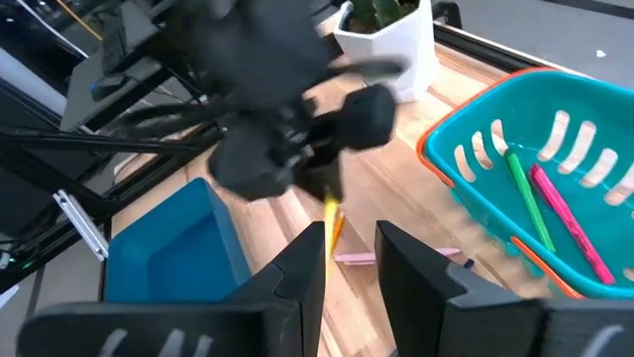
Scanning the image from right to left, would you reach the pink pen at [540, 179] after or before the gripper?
before
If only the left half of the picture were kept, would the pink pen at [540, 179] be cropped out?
yes
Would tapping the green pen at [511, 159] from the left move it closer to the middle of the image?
no
